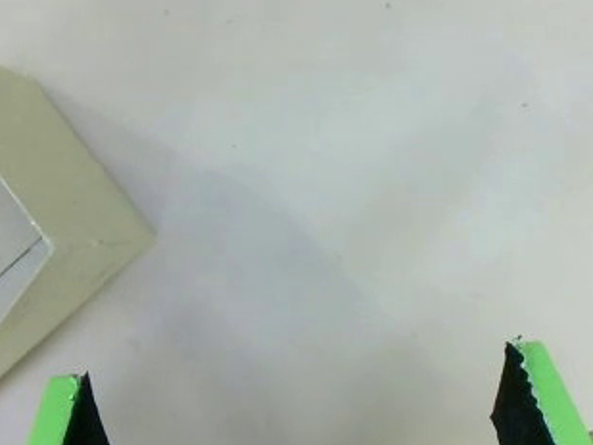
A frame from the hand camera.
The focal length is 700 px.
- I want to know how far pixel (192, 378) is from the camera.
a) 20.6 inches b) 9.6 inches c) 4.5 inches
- b) 9.6 inches
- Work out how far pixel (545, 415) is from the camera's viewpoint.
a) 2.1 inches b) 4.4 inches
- b) 4.4 inches
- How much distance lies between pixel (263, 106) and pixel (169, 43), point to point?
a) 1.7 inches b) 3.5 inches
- a) 1.7 inches
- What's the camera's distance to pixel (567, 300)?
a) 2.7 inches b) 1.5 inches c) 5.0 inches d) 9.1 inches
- d) 9.1 inches
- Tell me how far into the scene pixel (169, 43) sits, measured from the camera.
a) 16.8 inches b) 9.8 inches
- b) 9.8 inches
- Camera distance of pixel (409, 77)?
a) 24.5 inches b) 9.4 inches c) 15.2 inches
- b) 9.4 inches
